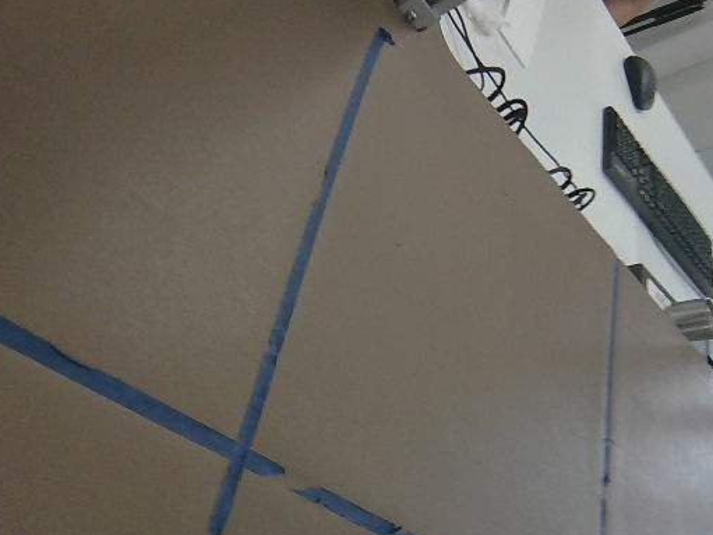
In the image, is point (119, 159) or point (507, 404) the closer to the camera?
point (119, 159)

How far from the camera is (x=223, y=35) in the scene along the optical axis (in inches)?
15.55

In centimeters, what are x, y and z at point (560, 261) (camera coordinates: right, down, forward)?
(20.2, -0.5, 65.2)

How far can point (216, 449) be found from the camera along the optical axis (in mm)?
330

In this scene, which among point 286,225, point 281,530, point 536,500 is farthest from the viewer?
point 536,500

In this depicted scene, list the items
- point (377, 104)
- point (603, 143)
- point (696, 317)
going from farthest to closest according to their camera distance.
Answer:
1. point (603, 143)
2. point (696, 317)
3. point (377, 104)

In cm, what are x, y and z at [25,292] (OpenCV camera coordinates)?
(-14.4, 1.1, 27.9)

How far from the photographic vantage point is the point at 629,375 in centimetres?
71.5

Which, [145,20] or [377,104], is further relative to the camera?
[377,104]

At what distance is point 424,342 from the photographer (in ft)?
1.547

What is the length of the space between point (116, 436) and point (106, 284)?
7.2 cm

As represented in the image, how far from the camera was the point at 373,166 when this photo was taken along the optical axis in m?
0.471

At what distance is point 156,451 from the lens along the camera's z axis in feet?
1.004

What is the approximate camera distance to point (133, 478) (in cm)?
29.5

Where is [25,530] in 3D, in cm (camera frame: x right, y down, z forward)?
(-13.5, 10.7, 25.8)

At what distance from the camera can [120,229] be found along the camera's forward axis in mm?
319

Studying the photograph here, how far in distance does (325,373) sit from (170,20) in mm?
224

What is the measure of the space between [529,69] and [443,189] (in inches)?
18.61

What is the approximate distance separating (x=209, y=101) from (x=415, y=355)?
219 mm

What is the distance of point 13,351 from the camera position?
0.270 m

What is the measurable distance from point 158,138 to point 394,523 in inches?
10.70

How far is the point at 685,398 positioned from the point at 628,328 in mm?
163

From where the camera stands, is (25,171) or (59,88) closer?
(25,171)
